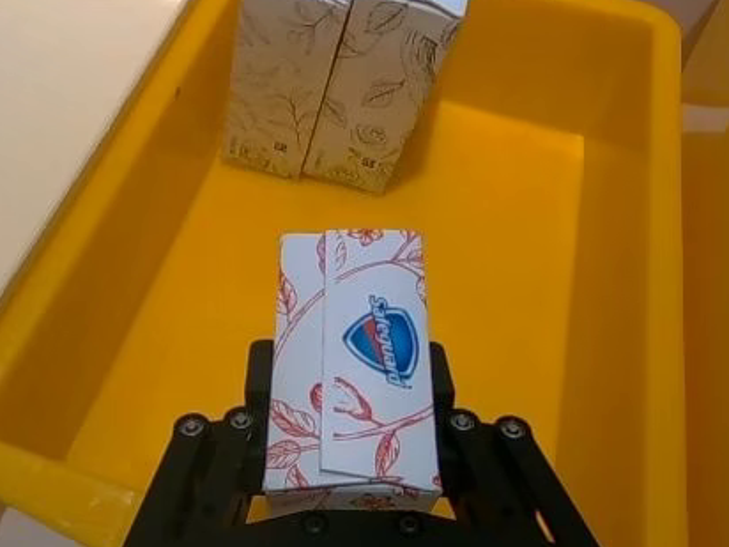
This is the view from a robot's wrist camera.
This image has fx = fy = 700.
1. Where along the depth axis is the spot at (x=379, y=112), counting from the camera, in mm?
around 255 millimeters
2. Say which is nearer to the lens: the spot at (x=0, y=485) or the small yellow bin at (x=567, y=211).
the spot at (x=0, y=485)
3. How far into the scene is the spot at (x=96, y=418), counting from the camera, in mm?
around 233 millimeters
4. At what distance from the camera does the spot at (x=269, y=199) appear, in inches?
around 11.4 inches
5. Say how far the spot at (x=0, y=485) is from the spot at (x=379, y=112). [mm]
around 172 millimeters
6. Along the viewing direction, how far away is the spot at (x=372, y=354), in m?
around 0.150 meters
